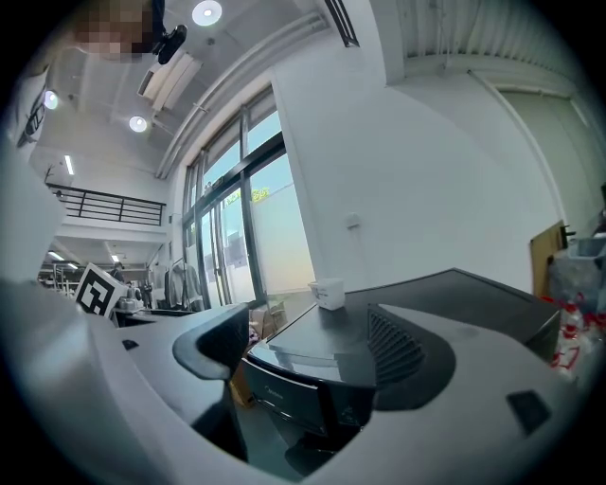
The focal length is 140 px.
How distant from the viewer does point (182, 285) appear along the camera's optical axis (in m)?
2.242

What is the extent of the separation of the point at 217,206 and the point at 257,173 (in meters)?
1.119

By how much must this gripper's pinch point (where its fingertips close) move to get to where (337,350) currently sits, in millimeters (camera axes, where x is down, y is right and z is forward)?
(163, 67, 120)

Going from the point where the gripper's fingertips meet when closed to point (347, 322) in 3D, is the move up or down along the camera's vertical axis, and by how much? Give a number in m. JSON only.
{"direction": "down", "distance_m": 0.172}

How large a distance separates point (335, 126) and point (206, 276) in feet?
10.861

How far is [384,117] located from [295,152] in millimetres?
857

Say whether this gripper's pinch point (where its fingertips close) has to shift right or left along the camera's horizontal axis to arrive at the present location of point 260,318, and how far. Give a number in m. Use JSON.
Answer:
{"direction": "left", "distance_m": 0.389}

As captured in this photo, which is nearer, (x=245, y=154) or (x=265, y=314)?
(x=265, y=314)

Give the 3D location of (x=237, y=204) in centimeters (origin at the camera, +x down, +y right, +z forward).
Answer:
(-54.8, -112.8, 217.8)

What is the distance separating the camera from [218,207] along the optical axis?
2.457 meters

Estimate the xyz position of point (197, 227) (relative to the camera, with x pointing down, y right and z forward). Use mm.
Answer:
(-220, -2462, 2782)

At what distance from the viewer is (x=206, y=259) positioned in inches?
102.03

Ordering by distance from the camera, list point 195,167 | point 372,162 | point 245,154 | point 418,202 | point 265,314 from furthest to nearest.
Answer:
point 195,167 → point 245,154 → point 265,314 → point 372,162 → point 418,202

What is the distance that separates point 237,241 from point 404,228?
2158mm

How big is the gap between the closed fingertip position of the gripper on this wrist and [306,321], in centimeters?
37.0

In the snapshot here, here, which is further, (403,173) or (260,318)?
(260,318)

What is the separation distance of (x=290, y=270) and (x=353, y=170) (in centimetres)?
121.2

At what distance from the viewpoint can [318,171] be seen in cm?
114.1

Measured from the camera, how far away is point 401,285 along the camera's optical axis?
1.602ft

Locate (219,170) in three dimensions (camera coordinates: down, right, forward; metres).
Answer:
(-1.438, -1.873, 2.645)

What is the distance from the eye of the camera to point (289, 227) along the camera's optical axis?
1.654 meters

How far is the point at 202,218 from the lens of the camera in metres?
2.816

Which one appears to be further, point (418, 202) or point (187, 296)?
point (187, 296)

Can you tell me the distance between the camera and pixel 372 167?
3.089ft

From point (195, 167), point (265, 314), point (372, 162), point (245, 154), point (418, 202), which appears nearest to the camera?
point (418, 202)

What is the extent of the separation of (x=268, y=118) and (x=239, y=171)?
1.119 metres

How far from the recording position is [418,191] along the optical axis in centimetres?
79.5
